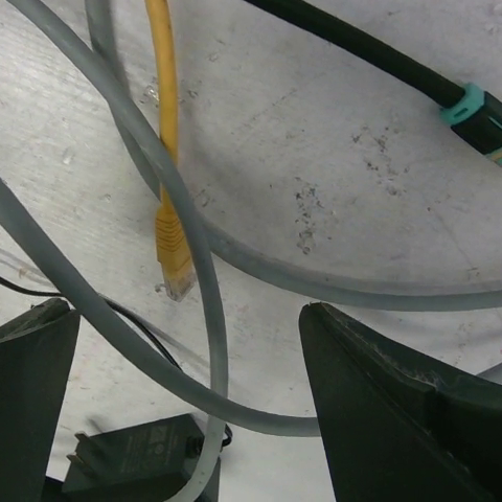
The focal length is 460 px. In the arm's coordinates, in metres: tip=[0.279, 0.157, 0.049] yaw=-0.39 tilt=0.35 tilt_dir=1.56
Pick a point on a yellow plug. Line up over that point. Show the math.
Yellow plug: pixel (172, 250)
Where the gripper would land: (193, 275)
Offset right in the picture ~ -0.010 m
Offset up in the picture ~ 0.005 m
Picture right, in the arm's axes = (cos(yaw), sin(yaw)) = (cos(-0.39), sin(-0.39)) = (0.925, -0.380)
Picture up, in the arm's axes = (-sin(yaw), cos(yaw)) = (0.380, 0.925)
Move = offset right * picture right + offset up * picture up = -0.010 * (0.925, -0.380) + 0.005 * (0.380, 0.925) = (-0.007, 0.008) m
New position = tip + move = (0.279, 0.157) + (-0.007, 0.008) = (0.272, 0.165) m
Length of the move = sqrt((-0.007)**2 + 0.008**2) = 0.011 m
Lined up before moving (within 0.02 m)? 0.011 < 0.02, so yes
